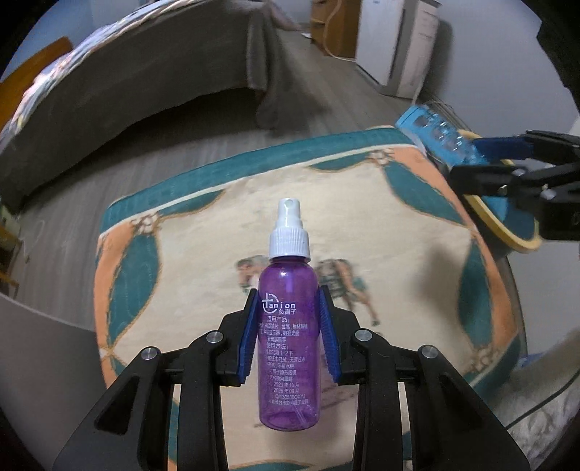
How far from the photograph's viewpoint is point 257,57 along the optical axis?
472mm

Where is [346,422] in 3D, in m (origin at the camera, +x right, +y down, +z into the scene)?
(0.050, 0.164, 0.146)

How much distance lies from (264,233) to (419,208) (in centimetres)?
19.1

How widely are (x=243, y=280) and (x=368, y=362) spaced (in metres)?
0.169

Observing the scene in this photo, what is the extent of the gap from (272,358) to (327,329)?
0.097 feet

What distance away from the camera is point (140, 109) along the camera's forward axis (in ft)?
1.787

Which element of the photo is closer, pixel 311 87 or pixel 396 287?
pixel 396 287

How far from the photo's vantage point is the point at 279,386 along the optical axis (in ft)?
0.280

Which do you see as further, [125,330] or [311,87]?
[311,87]

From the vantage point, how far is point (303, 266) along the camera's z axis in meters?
0.112

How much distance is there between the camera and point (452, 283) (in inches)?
7.78

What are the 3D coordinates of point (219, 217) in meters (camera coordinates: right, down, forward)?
(-0.080, -0.024, 0.245)

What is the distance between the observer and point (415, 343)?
0.582ft

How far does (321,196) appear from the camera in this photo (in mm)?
256

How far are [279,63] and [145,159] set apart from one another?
558 millimetres

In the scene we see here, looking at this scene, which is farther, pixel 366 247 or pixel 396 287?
pixel 366 247

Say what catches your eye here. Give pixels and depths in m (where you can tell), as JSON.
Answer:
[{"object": "patterned cloth", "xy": [398, 236], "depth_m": 0.231}, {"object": "grey cover", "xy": [144, 90], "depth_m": 0.493}, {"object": "blister pack", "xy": [431, 133], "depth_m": 0.110}, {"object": "purple spray bottle", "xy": [289, 326], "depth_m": 0.096}, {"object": "white cabinet", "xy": [394, 43]}]

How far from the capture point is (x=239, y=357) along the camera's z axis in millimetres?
70
